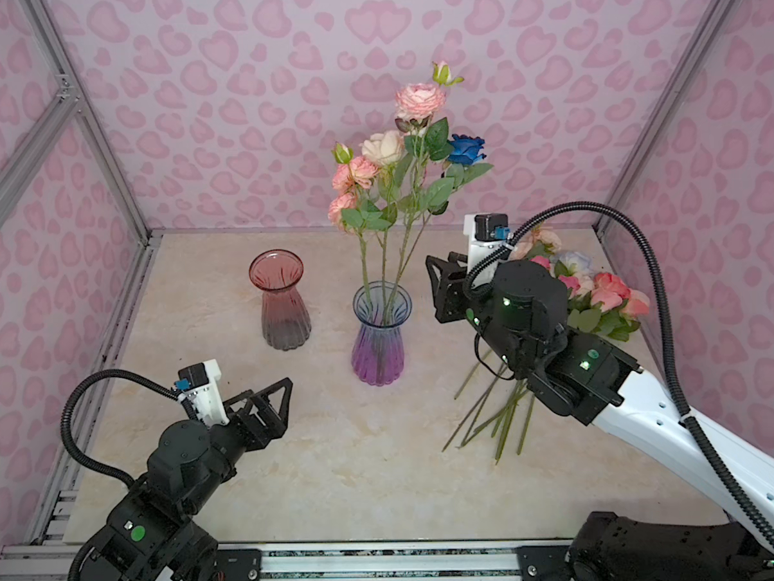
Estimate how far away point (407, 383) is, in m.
0.96
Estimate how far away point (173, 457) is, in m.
0.54
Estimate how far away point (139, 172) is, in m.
1.13
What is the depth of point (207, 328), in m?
1.06
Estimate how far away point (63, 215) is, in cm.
95.9
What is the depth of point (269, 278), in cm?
91.2
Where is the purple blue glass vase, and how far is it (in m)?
(382, 308), 0.869 m
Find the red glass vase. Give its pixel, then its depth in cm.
(286, 324), 93.9 cm
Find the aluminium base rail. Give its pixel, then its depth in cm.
(6, 576), 77.2 cm
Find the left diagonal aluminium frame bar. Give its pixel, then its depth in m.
(22, 165), 0.786 m
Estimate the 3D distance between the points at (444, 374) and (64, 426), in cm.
67.9
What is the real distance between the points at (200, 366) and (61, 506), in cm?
44.5
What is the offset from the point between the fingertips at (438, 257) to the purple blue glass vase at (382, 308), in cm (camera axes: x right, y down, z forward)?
-6.8, 8.7, 17.7
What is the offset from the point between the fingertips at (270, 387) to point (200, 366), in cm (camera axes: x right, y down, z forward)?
-8.3, -4.8, -8.4
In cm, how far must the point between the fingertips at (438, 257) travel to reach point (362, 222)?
13.9
